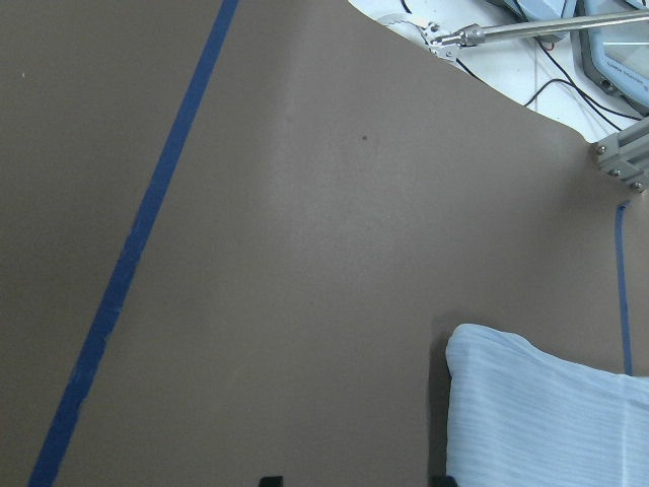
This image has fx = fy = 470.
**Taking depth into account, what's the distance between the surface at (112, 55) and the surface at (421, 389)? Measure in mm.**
280

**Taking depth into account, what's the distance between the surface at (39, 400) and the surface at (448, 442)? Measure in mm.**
231

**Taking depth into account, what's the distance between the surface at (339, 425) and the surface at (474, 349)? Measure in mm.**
106

